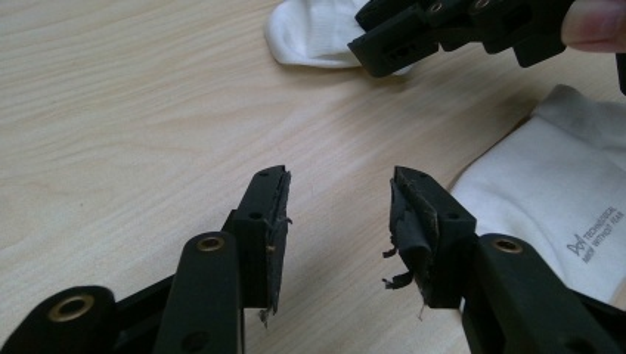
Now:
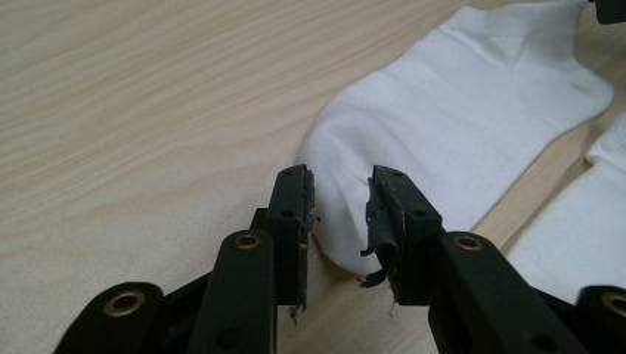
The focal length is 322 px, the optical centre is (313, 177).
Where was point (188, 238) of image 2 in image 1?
[235, 145]
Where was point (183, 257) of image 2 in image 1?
[233, 157]
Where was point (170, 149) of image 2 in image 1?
[220, 87]
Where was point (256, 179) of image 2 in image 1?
[284, 112]
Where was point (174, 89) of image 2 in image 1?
[221, 47]
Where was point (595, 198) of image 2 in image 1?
[535, 143]
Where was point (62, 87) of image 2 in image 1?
[136, 39]
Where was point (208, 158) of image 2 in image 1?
[249, 96]
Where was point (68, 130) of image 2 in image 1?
[142, 69]
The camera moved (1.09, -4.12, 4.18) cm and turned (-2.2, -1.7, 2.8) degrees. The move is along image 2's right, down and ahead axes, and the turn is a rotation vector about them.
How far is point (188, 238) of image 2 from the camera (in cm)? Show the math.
Same point in image 1: (235, 145)
Lens distortion: small
Corrected for the turn = (235, 145) rotated by (2.2, 1.7, -2.8) degrees = (243, 136)
Parallax in y = 136 - 238 = -102 px
Pixels from centre = 136 - 177 = -41 px
Depth = (focal length · move down - pixels from centre · move ahead) / parallax = (322 · (-4.12) - (-41) · 4.18) / (-102) = (-1326.64 - (-171.38)) / (-102) = -1155.26 / (-102) = 11.3 cm
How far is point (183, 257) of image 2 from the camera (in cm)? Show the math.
Same point in image 1: (233, 157)
Lens distortion: small
Corrected for the turn = (233, 157) rotated by (2.2, 1.7, -2.8) degrees = (242, 148)
Parallax in y = 148 - 257 = -109 px
Pixels from centre = 148 - 177 = -29 px
Depth = (focal length · move down - pixels from centre · move ahead) / parallax = (322 · (-4.12) - (-29) · 4.18) / (-109) = (-1326.64 - (-121.22)) / (-109) = -1205.42 / (-109) = 11.1 cm
